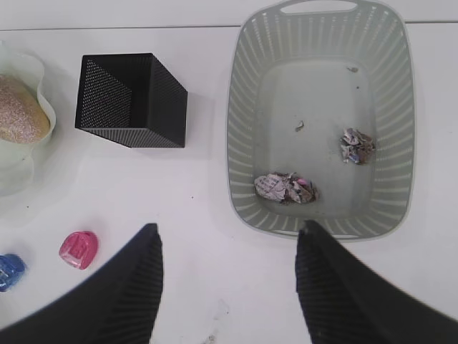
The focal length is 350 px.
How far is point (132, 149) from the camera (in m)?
0.44
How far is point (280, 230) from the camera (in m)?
0.31
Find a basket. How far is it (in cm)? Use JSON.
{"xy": [243, 108], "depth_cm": 36.9}
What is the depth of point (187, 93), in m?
0.43
